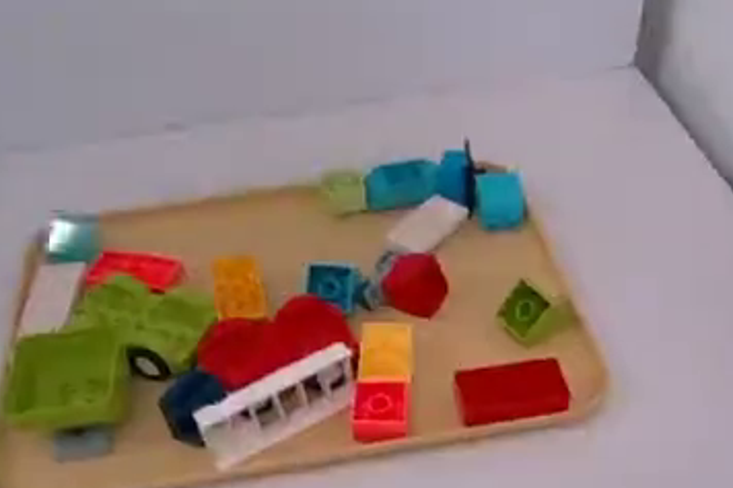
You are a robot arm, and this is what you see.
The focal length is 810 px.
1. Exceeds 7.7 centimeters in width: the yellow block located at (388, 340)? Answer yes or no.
no
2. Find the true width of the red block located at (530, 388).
about 3.3 centimeters
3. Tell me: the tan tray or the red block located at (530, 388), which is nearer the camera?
the red block
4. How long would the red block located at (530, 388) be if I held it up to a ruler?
about 6.4 centimeters
